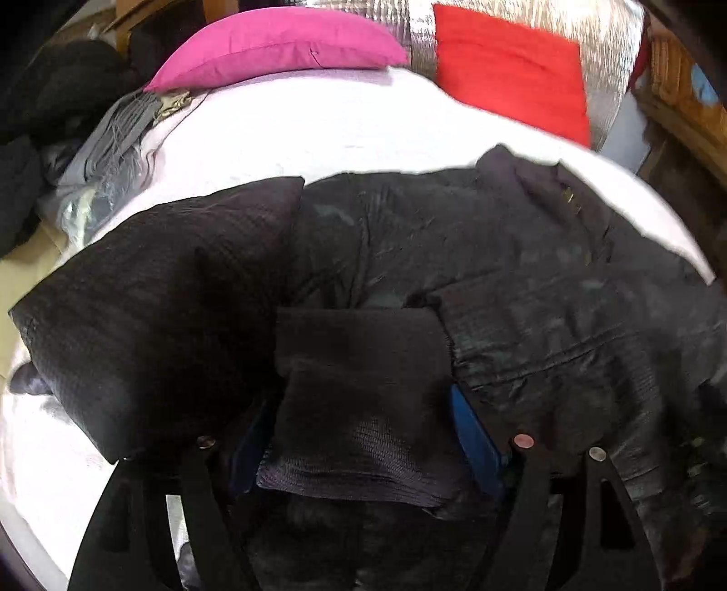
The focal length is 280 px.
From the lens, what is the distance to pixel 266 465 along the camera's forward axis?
87 mm

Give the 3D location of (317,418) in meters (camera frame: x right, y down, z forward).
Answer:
(-0.017, 0.040, 0.100)

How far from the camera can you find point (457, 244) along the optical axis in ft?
0.577

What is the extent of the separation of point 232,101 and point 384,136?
9.58 inches

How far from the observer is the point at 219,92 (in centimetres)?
29.7

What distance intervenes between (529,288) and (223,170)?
39.4 centimetres

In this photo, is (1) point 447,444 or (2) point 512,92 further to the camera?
(2) point 512,92

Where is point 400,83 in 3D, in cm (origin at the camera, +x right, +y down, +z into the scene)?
(5.5, -32.3, 29.5)

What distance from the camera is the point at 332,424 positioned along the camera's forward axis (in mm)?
98

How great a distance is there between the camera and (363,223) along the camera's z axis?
0.181 metres

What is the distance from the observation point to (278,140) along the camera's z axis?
12.39 inches

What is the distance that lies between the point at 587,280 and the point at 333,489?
212 millimetres

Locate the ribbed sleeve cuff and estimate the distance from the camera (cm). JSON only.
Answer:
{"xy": [358, 390], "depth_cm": 10.9}

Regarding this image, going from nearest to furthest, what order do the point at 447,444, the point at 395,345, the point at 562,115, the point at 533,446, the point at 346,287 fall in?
1. the point at 533,446
2. the point at 447,444
3. the point at 395,345
4. the point at 346,287
5. the point at 562,115

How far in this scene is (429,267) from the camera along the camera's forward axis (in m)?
0.167

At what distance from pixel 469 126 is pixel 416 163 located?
15.0 centimetres

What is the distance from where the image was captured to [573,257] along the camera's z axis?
170mm

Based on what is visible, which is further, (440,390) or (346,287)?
(346,287)
